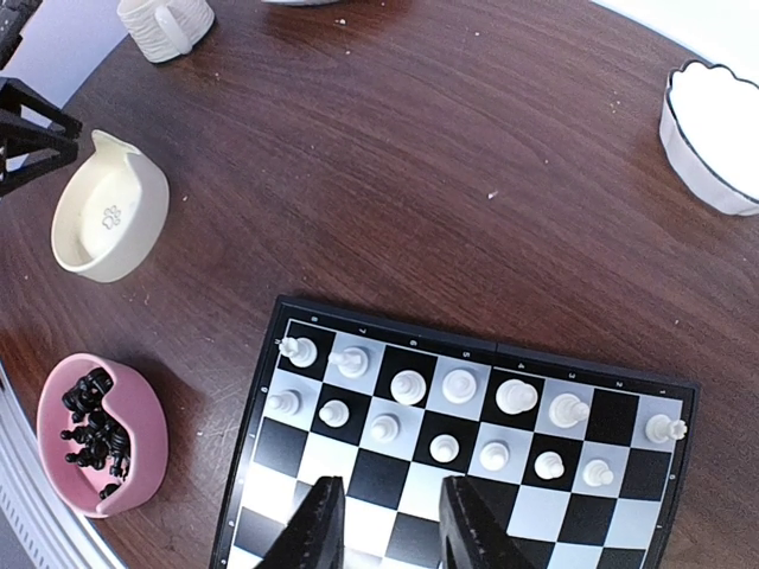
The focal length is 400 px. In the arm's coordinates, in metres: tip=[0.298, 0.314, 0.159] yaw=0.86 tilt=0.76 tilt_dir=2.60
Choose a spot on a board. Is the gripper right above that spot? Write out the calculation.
Board: at (393, 324)
Spot straight below the gripper: (428, 452)
Offset right in the picture ≈ -0.018 m
Offset up in the picture ≈ 0.075 m
Picture right, in the arm's axes = (cos(yaw), sin(yaw)) = (cos(0.86), sin(0.86)) = (0.652, 0.758)
Picture up, in the arm's axes = (-sin(yaw), cos(yaw)) = (-0.758, 0.652)
Move = offset right × picture right + offset up × picture up = -0.018 × (0.652, 0.758) + 0.075 × (-0.758, 0.652) = (-0.069, 0.035) m
Goal = tip + move = (0.298, 0.314) + (-0.069, 0.035) = (0.229, 0.349) m
Distance to move = √((-0.069)² + 0.035²) = 0.077 m
Lined up (within 0.02 m)? 0.077 ≥ 0.02, so no
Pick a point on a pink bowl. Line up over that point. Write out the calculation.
Pink bowl: at (140, 441)
Spot straight below the gripper: (428, 452)
Offset right in the picture ≈ -0.188 m
Offset up in the picture ≈ -0.005 m (measured in the arm's xy plane; from this camera angle, the point appears above the landing spot)
Picture right, in the arm's axes = (cos(yaw), sin(yaw)) = (cos(0.86), sin(0.86)) = (0.652, 0.758)
Picture up, in the arm's axes = (-sin(yaw), cos(yaw)) = (-0.758, 0.652)
Move = offset right × picture right + offset up × picture up = -0.188 × (0.652, 0.758) + (-0.005) × (-0.758, 0.652) = (-0.119, -0.146) m
Goal = tip + move = (0.298, 0.314) + (-0.119, -0.146) = (0.179, 0.168) m
Distance to move = √((-0.119)² + (-0.146)²) = 0.188 m
Lined up before moving (within 0.02 m)? 0.188 ≥ 0.02, so no
